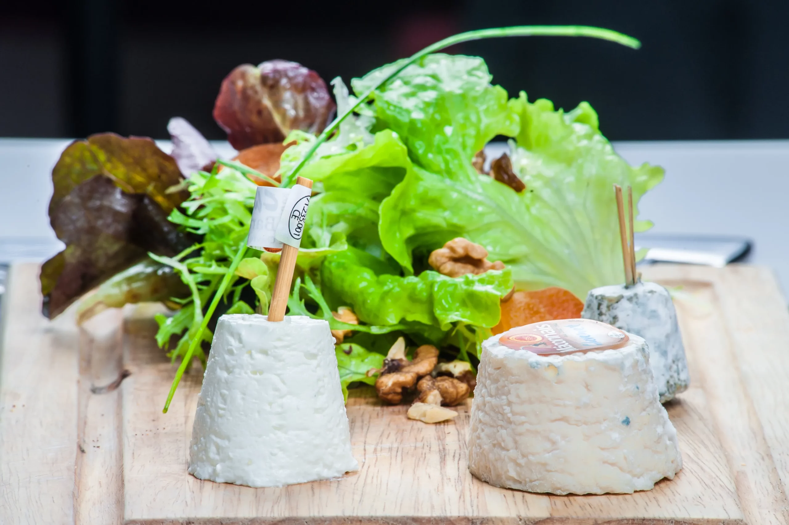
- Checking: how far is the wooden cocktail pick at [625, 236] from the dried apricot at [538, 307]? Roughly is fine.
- 48 millimeters.
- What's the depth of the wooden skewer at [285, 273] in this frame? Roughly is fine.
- 394 millimeters.
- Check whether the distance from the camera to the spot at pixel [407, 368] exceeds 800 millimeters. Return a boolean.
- False
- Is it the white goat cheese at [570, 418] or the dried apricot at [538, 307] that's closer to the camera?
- The white goat cheese.
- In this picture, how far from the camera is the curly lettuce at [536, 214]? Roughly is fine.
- 507 millimeters.
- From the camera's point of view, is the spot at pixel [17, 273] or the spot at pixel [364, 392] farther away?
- The spot at pixel [17, 273].
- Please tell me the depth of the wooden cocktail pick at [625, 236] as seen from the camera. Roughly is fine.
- 441 millimeters.
